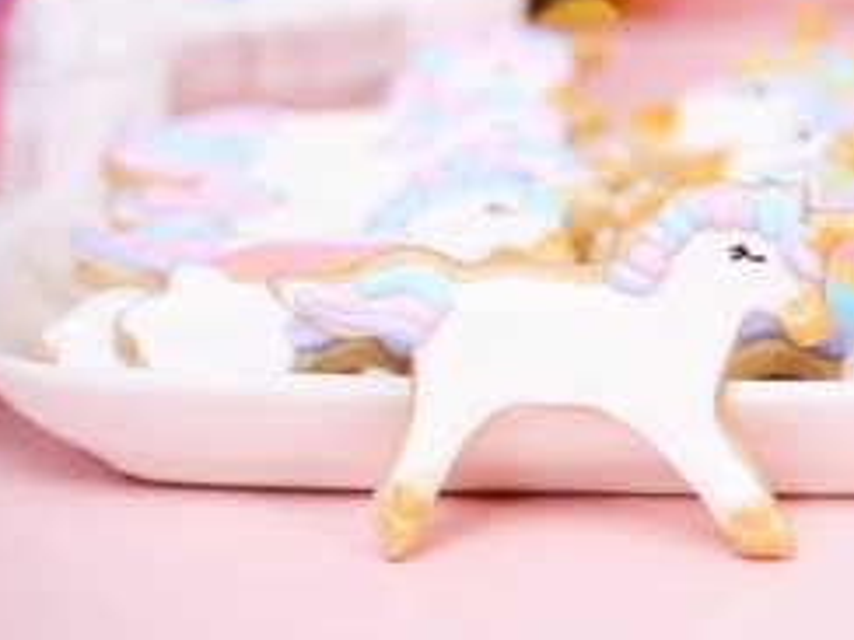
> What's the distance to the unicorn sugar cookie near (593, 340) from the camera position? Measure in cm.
The unicorn sugar cookie near (593, 340) sits about 74.7 cm away.
